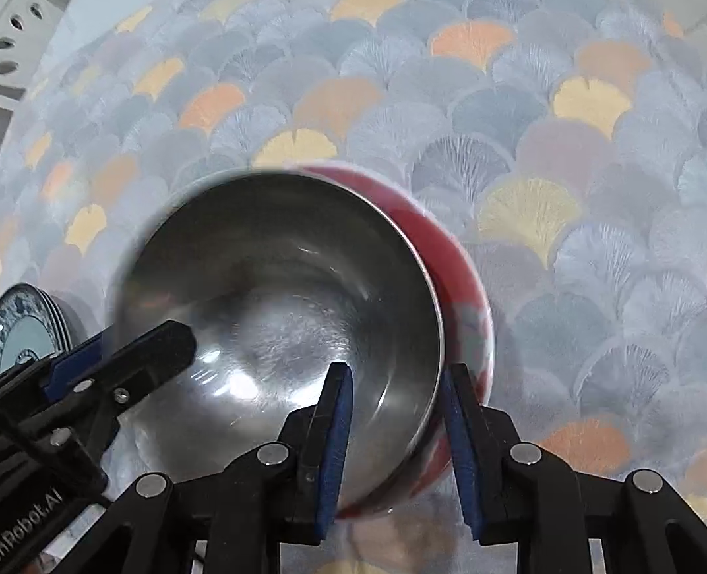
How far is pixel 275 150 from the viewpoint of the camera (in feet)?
0.806

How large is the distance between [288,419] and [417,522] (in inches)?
5.22

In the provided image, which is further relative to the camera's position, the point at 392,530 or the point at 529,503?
the point at 392,530

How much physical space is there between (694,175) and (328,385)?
23.7cm

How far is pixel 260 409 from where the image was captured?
147mm

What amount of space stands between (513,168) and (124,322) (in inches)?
7.95

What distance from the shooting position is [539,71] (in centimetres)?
21.1

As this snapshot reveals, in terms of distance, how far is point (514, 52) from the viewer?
0.717 ft

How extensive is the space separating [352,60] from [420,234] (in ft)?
0.597

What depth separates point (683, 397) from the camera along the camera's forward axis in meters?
0.154

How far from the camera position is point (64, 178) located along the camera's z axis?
30.7 centimetres

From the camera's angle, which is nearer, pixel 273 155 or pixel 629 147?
pixel 629 147

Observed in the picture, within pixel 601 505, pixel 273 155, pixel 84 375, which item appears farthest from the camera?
pixel 273 155

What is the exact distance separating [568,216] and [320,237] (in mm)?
134

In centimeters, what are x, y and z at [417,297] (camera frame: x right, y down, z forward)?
(2.0, 0.3, 12.5)

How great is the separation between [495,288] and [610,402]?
3.32 inches

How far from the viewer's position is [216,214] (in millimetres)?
142

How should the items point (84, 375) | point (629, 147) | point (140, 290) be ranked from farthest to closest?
point (629, 147) → point (140, 290) → point (84, 375)

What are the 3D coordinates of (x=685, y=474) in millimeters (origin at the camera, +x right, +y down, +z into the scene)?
(174, 104, 145)

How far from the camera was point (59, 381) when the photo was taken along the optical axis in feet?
0.409

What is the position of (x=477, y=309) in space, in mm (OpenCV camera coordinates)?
(38, 7, 121)

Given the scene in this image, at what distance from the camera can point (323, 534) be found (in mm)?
66
